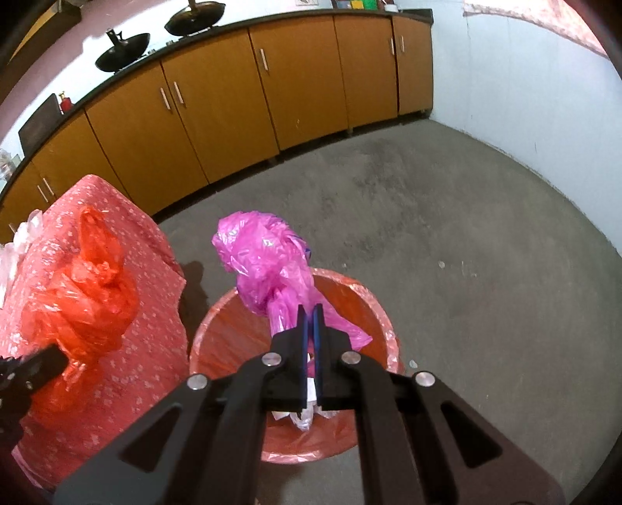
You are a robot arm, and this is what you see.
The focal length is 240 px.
In this picture, how far from the camera is the pink bag at column 264, row 260, in metres?
Answer: 0.128
For the log: distance between the pink bag at column 264, row 260 and the point at column 282, row 107, in metres?
Answer: 1.085
Work out whether the point at column 499, row 236 or the point at column 116, row 264 is the more distant one.
Answer: point at column 499, row 236
At what distance from the camera does the point at column 352, row 88 appear, in metres?
Answer: 1.026
What's the distance from my viewpoint to the point at column 388, row 306, in metres?
Answer: 0.580
The point at column 388, row 306 from the point at column 116, row 264, distance, in metres?
Answer: 0.582
For this image, is the camera closer to the point at column 355, row 237 or not, when compared with the point at column 282, row 107? (yes/no)
Answer: Yes.
Next, the distance between the point at column 352, row 88 and the point at column 312, row 138. Use metres.
Answer: 0.362
